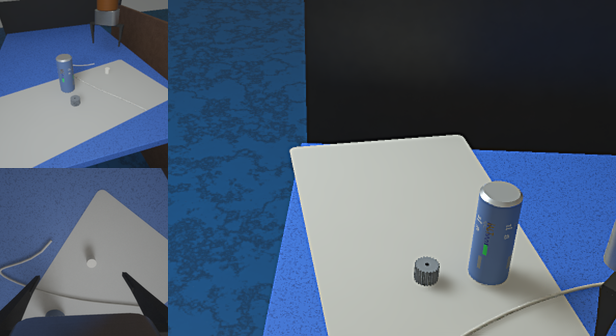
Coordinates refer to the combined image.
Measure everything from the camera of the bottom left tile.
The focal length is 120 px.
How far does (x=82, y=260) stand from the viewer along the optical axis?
266 mm

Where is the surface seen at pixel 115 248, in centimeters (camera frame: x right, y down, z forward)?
(6.7, -0.8, 25.9)

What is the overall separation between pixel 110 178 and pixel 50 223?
0.439ft

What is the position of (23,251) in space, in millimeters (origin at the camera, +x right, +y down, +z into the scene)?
(-128, 0, 253)

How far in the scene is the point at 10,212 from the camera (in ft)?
0.732

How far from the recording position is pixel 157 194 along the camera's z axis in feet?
0.737

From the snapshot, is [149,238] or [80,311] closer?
[149,238]

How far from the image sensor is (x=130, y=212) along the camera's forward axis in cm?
23.3

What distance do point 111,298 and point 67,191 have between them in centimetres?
26.6

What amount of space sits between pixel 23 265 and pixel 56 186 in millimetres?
178

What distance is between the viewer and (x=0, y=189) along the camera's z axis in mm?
209

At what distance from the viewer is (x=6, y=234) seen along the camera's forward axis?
23.8cm

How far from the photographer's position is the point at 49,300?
303 millimetres

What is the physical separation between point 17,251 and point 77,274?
0.139 metres

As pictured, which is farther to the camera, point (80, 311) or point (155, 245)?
point (80, 311)

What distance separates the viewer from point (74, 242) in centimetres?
25.0
